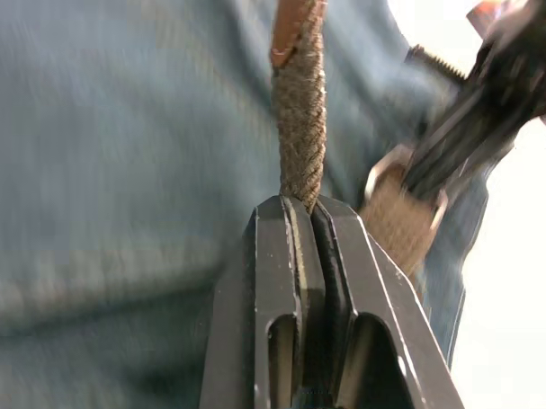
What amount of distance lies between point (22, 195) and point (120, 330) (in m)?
0.048

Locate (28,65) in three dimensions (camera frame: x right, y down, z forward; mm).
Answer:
(-84, -48, 119)

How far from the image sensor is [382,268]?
0.064 meters

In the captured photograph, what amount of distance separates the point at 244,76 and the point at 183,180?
0.225 ft

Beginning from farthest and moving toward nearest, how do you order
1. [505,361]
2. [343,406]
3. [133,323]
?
[505,361]
[133,323]
[343,406]

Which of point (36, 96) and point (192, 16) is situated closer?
point (36, 96)

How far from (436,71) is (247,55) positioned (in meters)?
0.115

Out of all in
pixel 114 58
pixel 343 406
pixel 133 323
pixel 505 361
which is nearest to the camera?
pixel 343 406

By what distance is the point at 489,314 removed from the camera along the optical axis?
21.6 cm

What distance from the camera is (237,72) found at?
0.561 feet

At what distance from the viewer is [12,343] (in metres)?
0.087

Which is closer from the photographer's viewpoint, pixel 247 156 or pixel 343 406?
pixel 343 406

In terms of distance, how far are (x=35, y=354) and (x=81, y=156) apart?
0.198 feet

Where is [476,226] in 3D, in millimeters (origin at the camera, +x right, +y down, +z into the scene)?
(145, 16, 252)

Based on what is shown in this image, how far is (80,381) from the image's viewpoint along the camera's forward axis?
0.091m

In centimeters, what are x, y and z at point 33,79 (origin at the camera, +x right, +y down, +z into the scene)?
(-8.1, -4.2, 11.8)

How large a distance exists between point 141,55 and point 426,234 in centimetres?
14.7

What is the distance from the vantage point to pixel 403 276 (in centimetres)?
6.4

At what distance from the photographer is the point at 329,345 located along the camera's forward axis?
6.2 cm

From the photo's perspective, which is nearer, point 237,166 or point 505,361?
point 237,166

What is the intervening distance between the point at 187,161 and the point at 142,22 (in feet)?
0.221

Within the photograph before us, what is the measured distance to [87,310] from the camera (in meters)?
0.097

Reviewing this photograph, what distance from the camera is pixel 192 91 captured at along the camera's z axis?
0.152 metres
